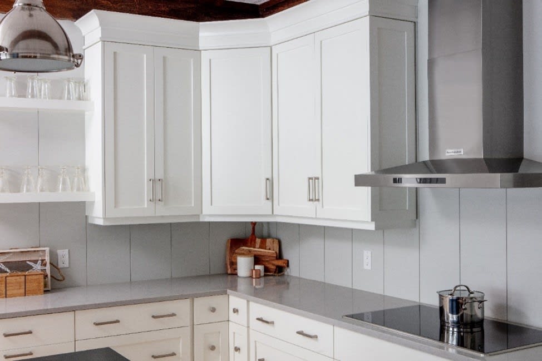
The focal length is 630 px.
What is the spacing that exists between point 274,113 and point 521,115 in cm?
148

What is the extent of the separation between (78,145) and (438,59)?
84.6 inches

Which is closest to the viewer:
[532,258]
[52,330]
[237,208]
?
[532,258]

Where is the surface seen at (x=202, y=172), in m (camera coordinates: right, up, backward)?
(-0.41, 0.05, -3.84)

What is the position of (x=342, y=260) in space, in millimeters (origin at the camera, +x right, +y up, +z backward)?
(414, -464, -3672)

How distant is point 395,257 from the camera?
130 inches

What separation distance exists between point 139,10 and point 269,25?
85cm

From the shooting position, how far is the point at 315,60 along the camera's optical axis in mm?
3357

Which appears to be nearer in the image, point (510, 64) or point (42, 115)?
point (510, 64)

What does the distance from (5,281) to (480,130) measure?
8.26 feet

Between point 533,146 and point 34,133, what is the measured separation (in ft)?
8.72

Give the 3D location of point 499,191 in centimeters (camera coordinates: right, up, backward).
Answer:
(98, -5, -272)

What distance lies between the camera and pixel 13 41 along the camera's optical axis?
1.82m

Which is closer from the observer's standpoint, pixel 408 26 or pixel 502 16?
pixel 502 16

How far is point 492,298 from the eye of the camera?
109 inches

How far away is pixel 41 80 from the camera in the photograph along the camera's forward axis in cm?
352

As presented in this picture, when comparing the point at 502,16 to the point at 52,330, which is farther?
the point at 52,330

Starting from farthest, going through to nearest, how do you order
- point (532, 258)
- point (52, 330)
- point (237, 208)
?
point (237, 208) > point (52, 330) > point (532, 258)

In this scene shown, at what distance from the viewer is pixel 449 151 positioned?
276 centimetres

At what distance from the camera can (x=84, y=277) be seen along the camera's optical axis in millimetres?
3777

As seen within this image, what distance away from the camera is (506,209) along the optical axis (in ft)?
8.82

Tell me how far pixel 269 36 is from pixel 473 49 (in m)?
1.42

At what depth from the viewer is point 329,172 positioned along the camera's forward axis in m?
3.29
